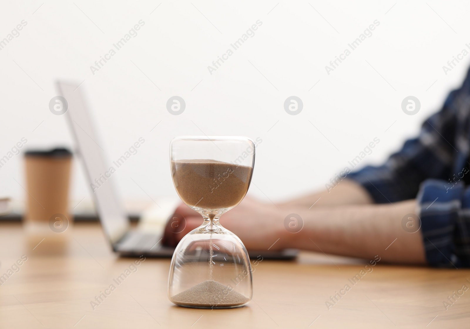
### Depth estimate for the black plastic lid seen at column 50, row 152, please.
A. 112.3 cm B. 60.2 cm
A

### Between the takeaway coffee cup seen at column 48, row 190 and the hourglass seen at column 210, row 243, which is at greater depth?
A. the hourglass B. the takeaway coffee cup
B

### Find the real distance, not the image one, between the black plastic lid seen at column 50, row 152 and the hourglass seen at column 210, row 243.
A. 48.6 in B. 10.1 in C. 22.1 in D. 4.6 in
C

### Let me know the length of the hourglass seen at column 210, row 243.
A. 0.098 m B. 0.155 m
B

